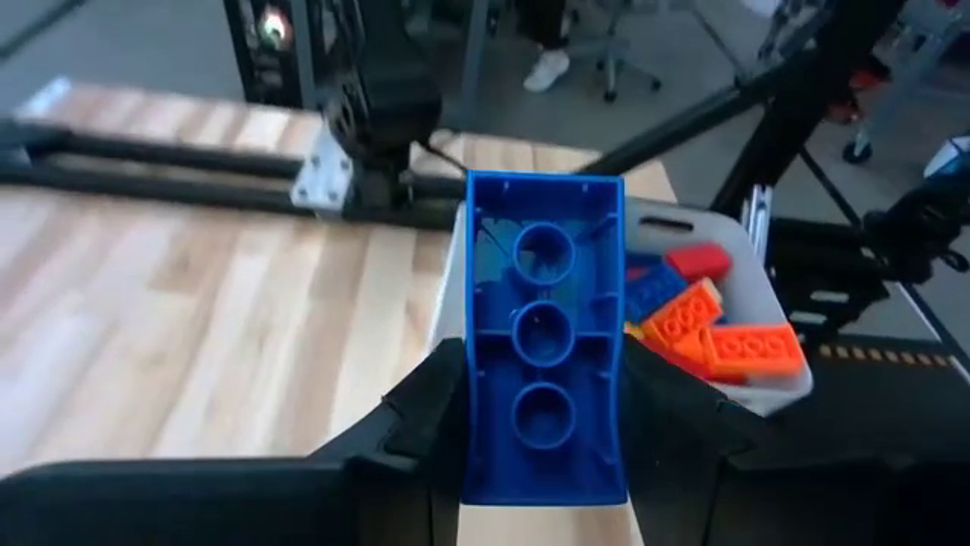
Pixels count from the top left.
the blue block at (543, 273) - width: 3.1 cm
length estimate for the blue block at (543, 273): 6.7 cm
